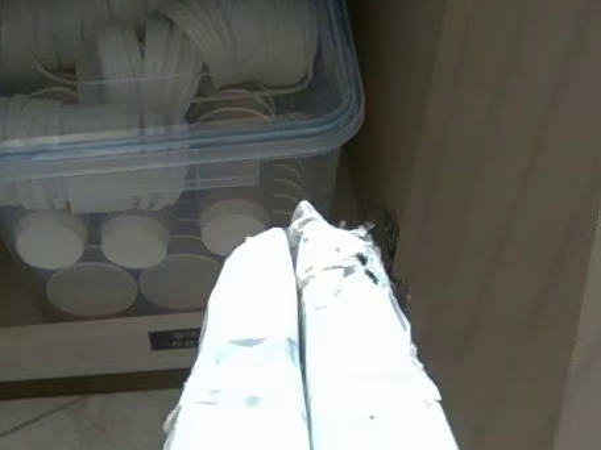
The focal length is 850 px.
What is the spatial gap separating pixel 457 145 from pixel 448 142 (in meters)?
0.02

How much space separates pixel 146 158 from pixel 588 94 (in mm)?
326

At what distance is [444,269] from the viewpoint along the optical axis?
1.844 feet

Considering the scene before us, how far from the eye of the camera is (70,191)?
2.058 ft

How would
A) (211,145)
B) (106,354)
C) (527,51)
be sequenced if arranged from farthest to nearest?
1. (106,354)
2. (211,145)
3. (527,51)

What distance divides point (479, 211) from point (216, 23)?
1.006ft

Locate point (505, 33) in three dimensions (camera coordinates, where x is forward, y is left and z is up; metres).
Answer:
(0.429, -0.098, 0.092)

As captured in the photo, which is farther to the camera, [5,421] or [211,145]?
[5,421]

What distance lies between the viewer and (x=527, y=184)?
42.6cm

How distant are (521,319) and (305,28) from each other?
36.4cm

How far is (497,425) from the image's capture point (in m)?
0.51

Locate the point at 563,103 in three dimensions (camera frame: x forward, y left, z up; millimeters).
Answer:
(381, -113, 51)

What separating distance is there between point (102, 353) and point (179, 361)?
2.82 inches

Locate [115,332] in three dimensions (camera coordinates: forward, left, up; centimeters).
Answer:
(73.0, 16.3, -9.5)

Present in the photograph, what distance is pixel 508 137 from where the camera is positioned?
0.44 meters

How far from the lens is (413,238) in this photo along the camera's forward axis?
62.1 centimetres

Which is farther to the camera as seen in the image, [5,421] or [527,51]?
[5,421]

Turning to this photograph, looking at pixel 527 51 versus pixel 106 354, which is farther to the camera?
pixel 106 354

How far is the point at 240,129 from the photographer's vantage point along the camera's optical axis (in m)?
0.60

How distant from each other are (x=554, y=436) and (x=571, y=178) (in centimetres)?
13.8

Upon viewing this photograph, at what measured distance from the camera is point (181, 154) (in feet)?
1.95

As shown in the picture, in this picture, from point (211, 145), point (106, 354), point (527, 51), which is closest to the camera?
point (527, 51)

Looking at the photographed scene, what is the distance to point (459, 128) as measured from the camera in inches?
19.92
